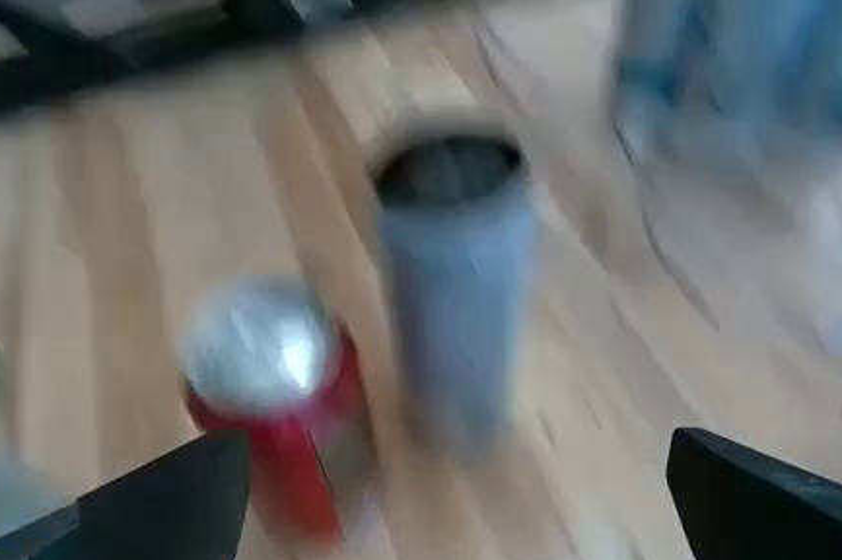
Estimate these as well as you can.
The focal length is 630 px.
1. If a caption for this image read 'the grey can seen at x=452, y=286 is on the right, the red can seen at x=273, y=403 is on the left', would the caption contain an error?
no
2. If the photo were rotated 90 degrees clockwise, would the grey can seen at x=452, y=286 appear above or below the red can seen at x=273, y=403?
below
